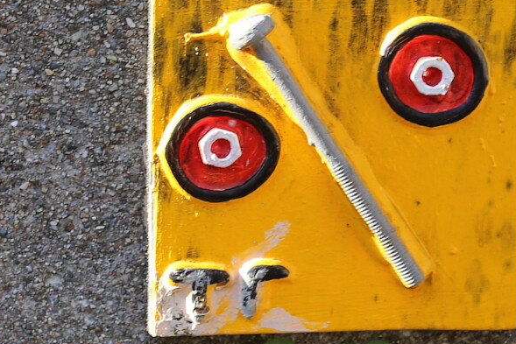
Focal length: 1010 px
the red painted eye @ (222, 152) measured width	2.8 centimeters
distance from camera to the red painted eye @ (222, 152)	25.9 centimeters
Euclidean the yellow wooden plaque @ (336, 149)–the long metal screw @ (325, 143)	0.3 centimeters
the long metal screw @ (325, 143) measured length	8.1 centimeters
